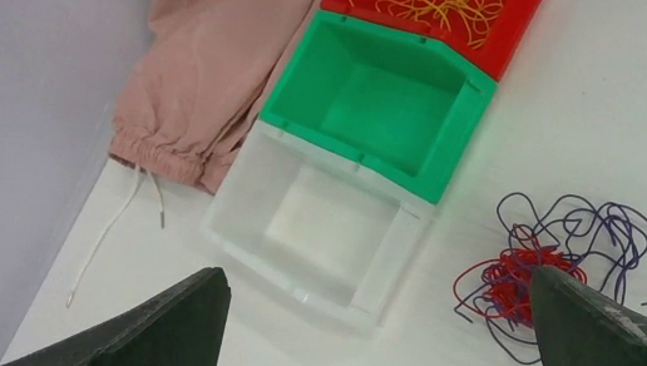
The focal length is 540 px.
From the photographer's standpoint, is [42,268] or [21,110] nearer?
[21,110]

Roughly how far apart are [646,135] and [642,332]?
1.270 ft

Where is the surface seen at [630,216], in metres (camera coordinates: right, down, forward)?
(0.240, 0.026, 0.397)

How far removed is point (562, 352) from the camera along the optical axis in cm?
11.5

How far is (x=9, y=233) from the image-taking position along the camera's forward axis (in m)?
0.696

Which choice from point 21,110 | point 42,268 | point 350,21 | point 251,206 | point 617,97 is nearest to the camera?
point 617,97

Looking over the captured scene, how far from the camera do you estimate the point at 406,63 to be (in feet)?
1.648

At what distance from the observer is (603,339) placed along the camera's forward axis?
0.301 ft

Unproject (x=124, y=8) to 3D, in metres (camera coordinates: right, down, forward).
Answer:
(-0.246, -0.219, 0.720)

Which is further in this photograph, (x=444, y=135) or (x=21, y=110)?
(x=21, y=110)

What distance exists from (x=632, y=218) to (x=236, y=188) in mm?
343

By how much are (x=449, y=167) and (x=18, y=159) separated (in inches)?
20.28

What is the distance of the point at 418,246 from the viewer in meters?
0.479

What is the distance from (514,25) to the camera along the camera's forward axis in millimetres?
461

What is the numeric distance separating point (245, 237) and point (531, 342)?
28.4 cm

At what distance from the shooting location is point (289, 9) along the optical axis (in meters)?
0.626

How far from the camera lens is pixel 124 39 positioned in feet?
2.405

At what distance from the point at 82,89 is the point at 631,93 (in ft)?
2.037

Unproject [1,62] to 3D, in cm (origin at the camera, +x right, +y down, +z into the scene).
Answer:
(-34.8, -13.1, 63.8)

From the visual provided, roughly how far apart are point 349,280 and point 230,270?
0.142m

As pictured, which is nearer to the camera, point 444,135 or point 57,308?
point 444,135

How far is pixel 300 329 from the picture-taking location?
513 millimetres

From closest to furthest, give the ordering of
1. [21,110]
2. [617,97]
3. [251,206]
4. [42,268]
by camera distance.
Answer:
[617,97] < [251,206] < [21,110] < [42,268]
